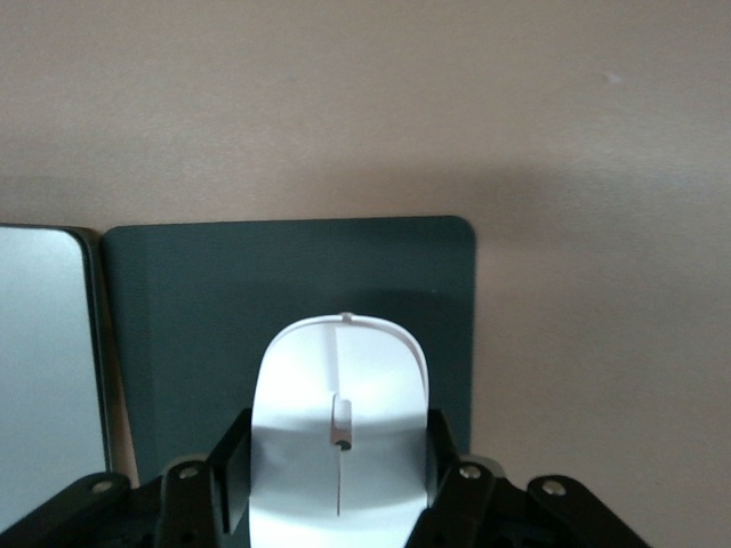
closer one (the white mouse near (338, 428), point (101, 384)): white mouse near (338, 428)
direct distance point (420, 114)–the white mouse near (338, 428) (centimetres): 12
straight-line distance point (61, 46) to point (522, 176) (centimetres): 19
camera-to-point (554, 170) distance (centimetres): 18
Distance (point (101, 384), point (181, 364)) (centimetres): 3
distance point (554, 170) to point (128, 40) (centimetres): 18
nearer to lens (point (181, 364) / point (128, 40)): point (128, 40)
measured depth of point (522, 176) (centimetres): 18
